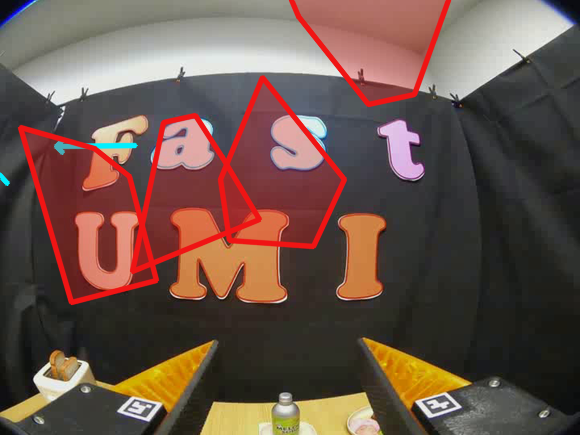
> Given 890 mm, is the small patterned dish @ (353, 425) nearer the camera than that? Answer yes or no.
Yes.
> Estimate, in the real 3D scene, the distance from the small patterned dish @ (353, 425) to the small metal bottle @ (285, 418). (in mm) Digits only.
212
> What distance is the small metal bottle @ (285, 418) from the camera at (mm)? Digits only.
369
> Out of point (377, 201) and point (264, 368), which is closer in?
point (264, 368)
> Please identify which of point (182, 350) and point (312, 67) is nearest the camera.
point (182, 350)
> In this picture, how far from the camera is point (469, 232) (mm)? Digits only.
837
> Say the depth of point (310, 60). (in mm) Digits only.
1125
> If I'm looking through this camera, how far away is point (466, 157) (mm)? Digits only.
899
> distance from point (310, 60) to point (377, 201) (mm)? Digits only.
923
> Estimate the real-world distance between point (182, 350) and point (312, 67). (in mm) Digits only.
1478
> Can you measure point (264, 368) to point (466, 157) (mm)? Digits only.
1184
